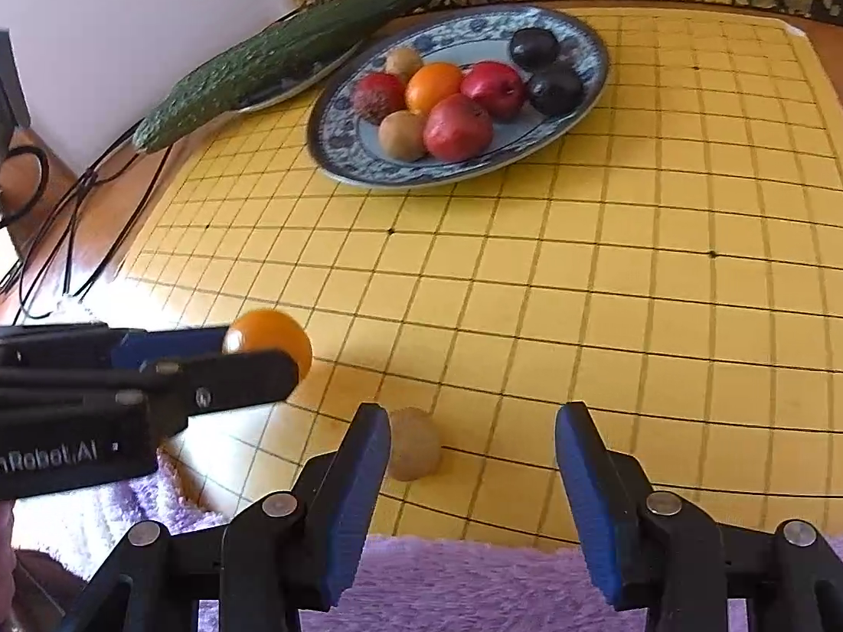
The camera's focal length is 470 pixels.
Let's figure out how wide the red fruit at (459, 130) is. Reply in plain English. -> Somewhere near 0.032 meters.
which one closer to camera, the blue-patterned plate at (344, 144) or the red fruit at (459, 130)? Reply in plain English. -> The red fruit is nearer.
Which is at less depth: the orange at (437, 81) or the small tan-brown round fruit at (416, 437)? Reply in plain English. -> The small tan-brown round fruit, I think.
